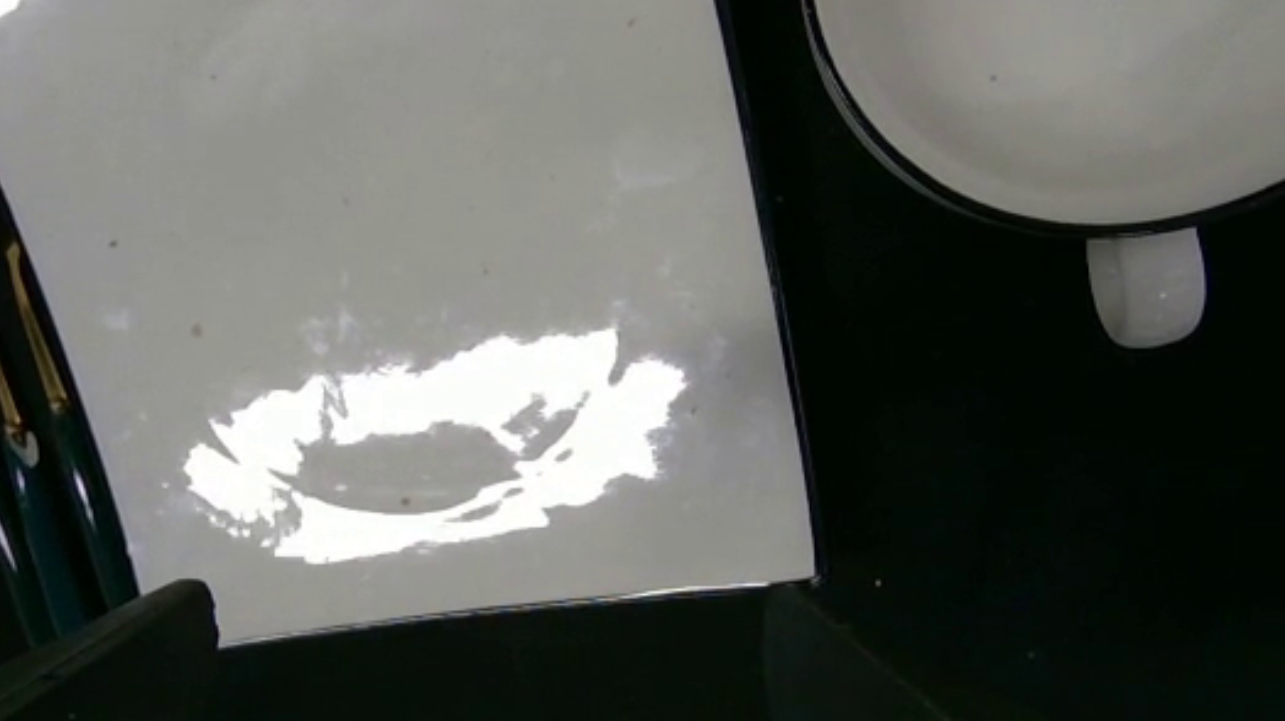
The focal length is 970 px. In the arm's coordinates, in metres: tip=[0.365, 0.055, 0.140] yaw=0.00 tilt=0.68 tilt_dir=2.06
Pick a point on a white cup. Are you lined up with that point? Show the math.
White cup: pixel (1058, 64)
Spot straight below the gripper: (649, 450)
Error right in the picture ≈ 0.080 m
Error up in the picture ≈ 0.086 m
Picture right, in the arm's axes = (cos(yaw), sin(yaw)) = (cos(0.00), sin(0.00)) = (1.000, 0.000)
Picture up, in the arm's axes = (-sin(yaw), cos(yaw)) = (0.000, 1.000)
Move = error right * picture right + error up * picture up = 0.080 * (1.000, 0.000) + 0.086 * (0.000, 1.000) = (0.080, 0.086) m
Target = tip + move = (0.365, 0.055) + (0.080, 0.086) = (0.445, 0.141) m
Length of the move = sqrt(0.080^2 + 0.086^2) = 0.117 m
Lined up (within 0.02 m)? 0.117 >= 0.02, so no
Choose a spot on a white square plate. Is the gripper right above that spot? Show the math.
White square plate: pixel (378, 182)
Spot straight below the gripper: (649, 450)
Error right in the picture ≈ -0.074 m
Error up in the picture ≈ 0.065 m
Picture right, in the arm's axes = (cos(yaw), sin(yaw)) = (cos(0.00), sin(0.00)) = (1.000, 0.000)
Picture up, in the arm's axes = (-sin(yaw), cos(yaw)) = (0.000, 1.000)
Move = error right * picture right + error up * picture up = -0.074 * (1.000, 0.000) + 0.065 * (0.000, 1.000) = (-0.074, 0.065) m
Target = tip + move = (0.365, 0.055) + (-0.074, 0.065) = (0.291, 0.120) m
Length of the move = sqrt((-0.074)^2 + 0.065^2) = 0.098 m
Lined up (within 0.02 m)? 0.098 >= 0.02, so no
